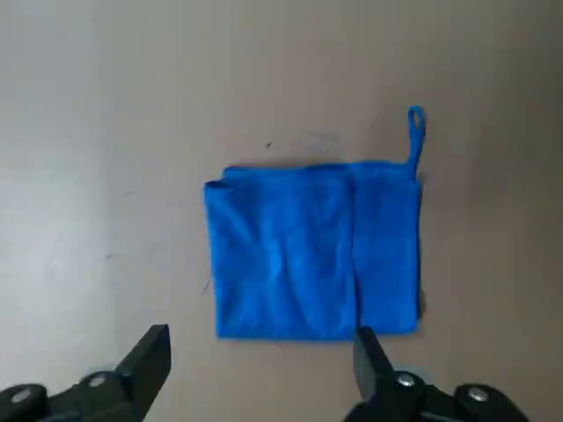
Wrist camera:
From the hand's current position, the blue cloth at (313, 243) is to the right.
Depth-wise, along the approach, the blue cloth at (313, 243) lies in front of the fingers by 12.1 centimetres.
